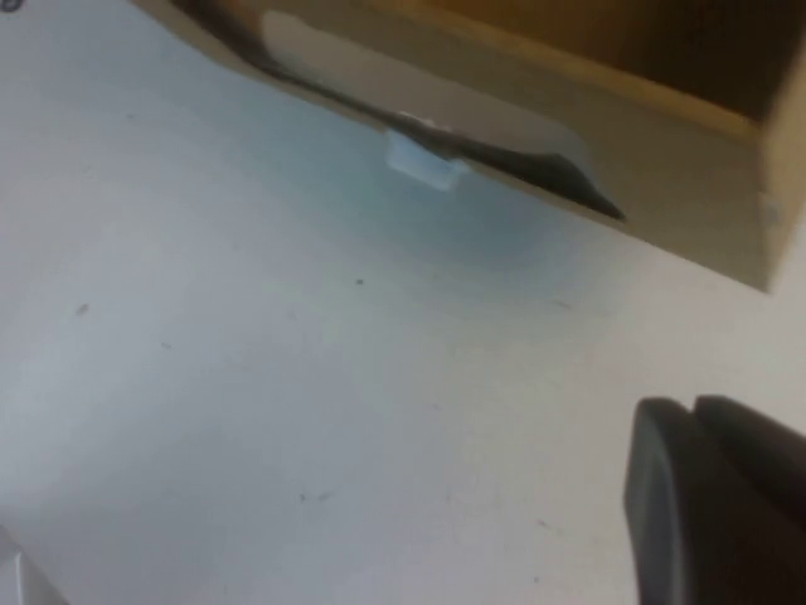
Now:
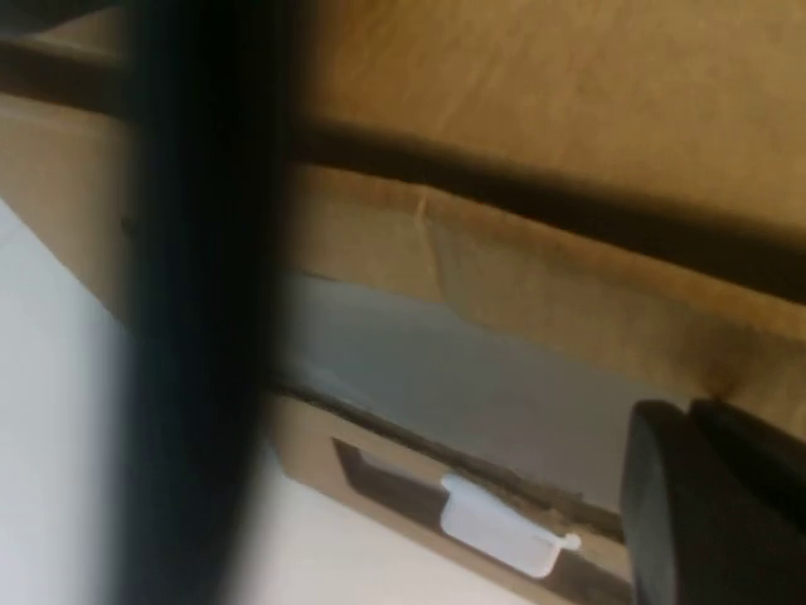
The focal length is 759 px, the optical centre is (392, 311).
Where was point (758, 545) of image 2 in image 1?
on the gripper
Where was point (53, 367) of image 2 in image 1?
out of view
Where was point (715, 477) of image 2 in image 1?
on the gripper
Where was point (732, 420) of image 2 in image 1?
on the gripper
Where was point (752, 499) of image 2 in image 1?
on the gripper
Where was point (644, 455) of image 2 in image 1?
on the gripper
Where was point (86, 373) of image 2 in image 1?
out of view
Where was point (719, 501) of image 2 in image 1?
on the gripper
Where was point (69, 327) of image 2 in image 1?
out of view
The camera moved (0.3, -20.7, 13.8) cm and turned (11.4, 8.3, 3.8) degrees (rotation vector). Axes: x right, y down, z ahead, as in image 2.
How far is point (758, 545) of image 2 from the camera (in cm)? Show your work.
Match in image 1: it moves with the camera, so can't triangulate
Estimated depth ~ 7.4 cm
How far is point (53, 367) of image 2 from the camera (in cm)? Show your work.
Match in image 1: out of view, so can't triangulate
Estimated depth ~ 48.5 cm
